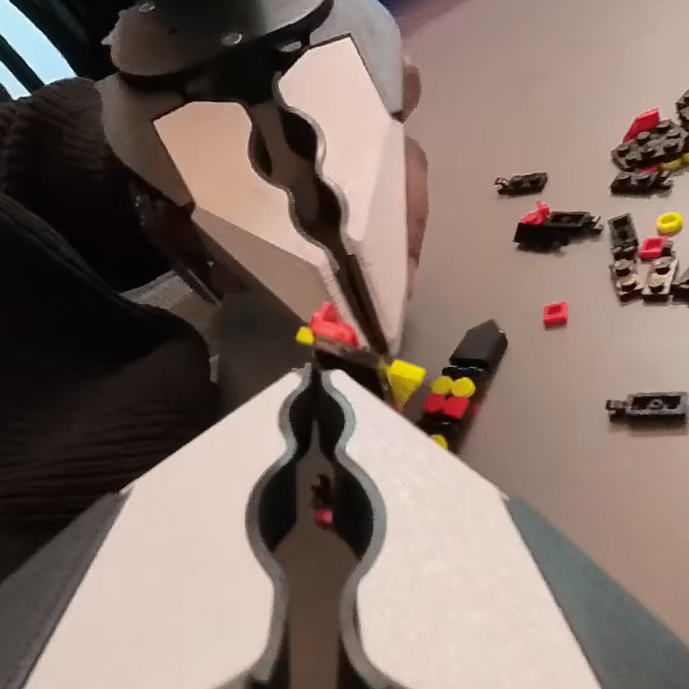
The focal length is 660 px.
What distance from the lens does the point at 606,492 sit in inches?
7.50

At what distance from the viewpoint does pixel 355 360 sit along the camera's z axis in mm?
151

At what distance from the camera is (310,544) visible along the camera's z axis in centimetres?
23.2

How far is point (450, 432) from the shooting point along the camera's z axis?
0.23 meters

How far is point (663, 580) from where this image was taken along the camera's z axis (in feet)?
0.55

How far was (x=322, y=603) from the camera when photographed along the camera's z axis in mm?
212

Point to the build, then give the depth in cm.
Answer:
(333, 332), 15.3 cm
